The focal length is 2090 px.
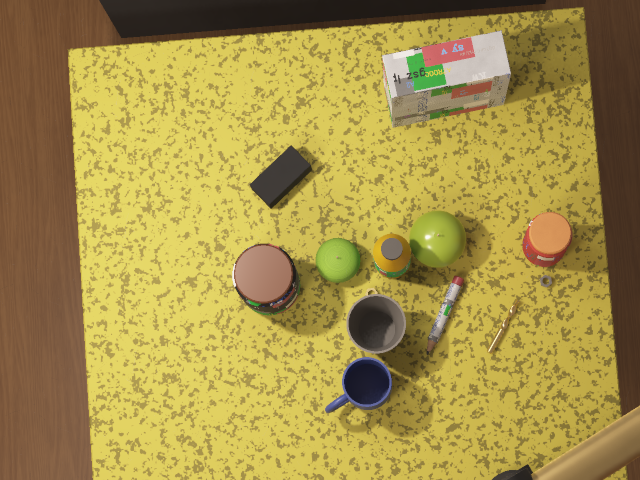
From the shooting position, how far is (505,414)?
301.5 centimetres

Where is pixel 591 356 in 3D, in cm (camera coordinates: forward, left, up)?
(302.1, -39.2, -16.8)

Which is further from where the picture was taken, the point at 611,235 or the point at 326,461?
the point at 611,235

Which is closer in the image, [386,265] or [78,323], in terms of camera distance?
[386,265]

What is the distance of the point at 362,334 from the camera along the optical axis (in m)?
3.035

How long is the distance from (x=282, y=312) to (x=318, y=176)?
8.18 inches

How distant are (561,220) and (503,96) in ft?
0.721

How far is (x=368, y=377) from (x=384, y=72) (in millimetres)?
445

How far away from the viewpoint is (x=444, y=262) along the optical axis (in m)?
2.992

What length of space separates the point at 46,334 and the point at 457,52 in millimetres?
1258

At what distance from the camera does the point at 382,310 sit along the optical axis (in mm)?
3029

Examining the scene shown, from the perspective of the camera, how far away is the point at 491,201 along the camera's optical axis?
3.057m

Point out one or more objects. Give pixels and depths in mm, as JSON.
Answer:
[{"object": "cup", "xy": [376, 323], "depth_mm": 3036}, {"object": "jar", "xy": [266, 279], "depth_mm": 2905}]

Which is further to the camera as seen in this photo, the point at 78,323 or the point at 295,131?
the point at 78,323

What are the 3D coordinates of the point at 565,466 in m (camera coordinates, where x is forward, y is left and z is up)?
(2.415, -0.283, -0.262)

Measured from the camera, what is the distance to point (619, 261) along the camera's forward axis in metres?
3.799

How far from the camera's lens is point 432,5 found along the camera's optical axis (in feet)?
12.525

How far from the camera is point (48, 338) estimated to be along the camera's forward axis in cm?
382.3
